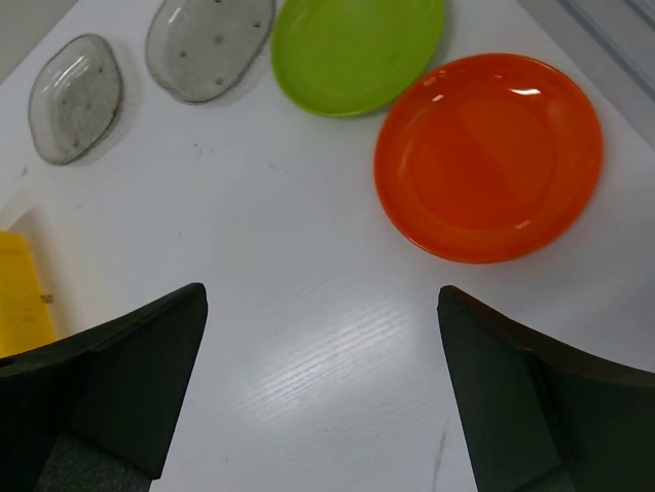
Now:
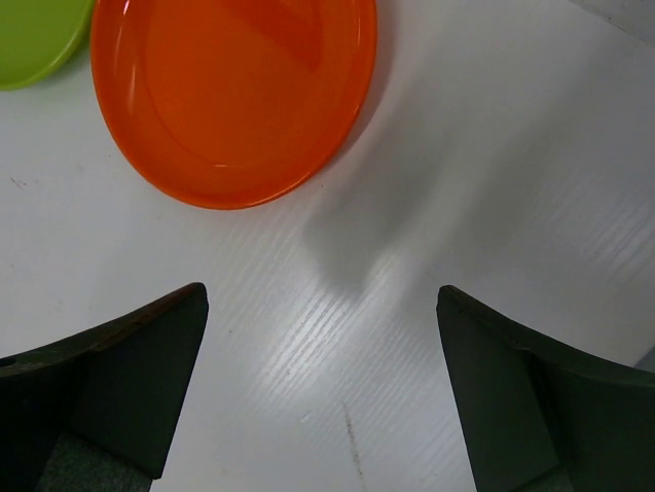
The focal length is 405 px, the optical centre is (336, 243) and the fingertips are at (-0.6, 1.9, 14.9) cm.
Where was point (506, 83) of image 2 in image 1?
out of view
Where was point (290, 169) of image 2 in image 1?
[495, 249]
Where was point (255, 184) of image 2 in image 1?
[464, 248]
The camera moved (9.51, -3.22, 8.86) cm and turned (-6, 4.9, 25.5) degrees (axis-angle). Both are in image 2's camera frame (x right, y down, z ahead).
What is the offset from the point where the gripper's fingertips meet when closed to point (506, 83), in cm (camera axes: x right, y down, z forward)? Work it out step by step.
Match in image 1: out of view, so can't triangulate
Estimated depth ≈ 17.0 cm
Right of the camera = (x - centre x) · depth / focal length = (506 - 336) · 17.0 / 405 = 7.1 cm
Down from the camera = (y - centre y) · depth / focal length = (83 - 243) · 17.0 / 405 = -6.7 cm
Offset = (right, down, depth) - fingertips = (7.1, -6.7, 17.0) - (-0.6, 1.9, 14.9) = (7.7, -8.6, 2.1) cm
Between the fingers? no
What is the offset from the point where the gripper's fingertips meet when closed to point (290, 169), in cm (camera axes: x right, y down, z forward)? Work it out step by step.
Match in image 1: (495, 249)
Lens distortion: small
Without the rotation = (495, 249) rotated by (6, -4.9, -25.5) degrees = (437, 148)
Shift in x = 437 - 290 = 147 px
Pixels from centre = 437 - 336 = 101 px
Depth = (focal length · move right - pixels from centre · move ahead) / shift = (405 · 9.51 - 101 · 8.86) / 147 = (3851.55 - 894.86) / 147 = 2956.69 / 147 = 20.1 cm
Right of the camera = (x - centre x) · depth / focal length = (290 - 336) · 20.1 / 405 = -2.3 cm
Down from the camera = (y - centre y) · depth / focal length = (169 - 243) · 20.1 / 405 = -3.7 cm
Offset = (right, down, depth) - fingertips = (-2.3, -3.7, 20.1) - (-0.6, 1.9, 14.9) = (-1.7, -5.6, 5.2) cm
Between the fingers? no
